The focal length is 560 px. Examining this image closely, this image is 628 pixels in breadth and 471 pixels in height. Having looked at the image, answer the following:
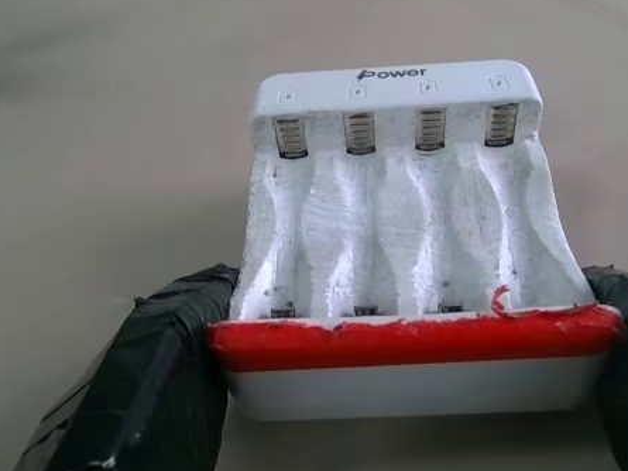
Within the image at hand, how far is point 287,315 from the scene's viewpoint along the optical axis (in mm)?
91

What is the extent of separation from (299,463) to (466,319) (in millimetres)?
39

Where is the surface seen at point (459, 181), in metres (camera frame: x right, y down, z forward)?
(0.027, -0.010, 0.103)

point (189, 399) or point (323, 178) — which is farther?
point (323, 178)

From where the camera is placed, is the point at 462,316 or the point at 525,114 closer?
the point at 462,316

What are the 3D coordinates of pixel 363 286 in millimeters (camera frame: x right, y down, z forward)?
(8, 9, 92)

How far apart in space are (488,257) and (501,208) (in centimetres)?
1.3

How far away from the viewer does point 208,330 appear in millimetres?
80

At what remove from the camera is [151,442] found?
0.201 ft

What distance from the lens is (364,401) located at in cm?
8.6

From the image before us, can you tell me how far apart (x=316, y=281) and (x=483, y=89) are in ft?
0.164

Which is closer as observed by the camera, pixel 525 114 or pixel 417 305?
pixel 417 305

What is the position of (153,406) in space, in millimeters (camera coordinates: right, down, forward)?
(-18, 19, 62)

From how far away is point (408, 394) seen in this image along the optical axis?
0.083 metres

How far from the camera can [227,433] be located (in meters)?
0.099

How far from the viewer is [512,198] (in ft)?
0.330

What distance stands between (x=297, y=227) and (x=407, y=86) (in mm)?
36

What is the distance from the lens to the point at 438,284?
9.0 cm

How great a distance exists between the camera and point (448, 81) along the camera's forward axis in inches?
4.27

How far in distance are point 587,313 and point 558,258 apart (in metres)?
0.015

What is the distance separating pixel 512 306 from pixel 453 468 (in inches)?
1.09
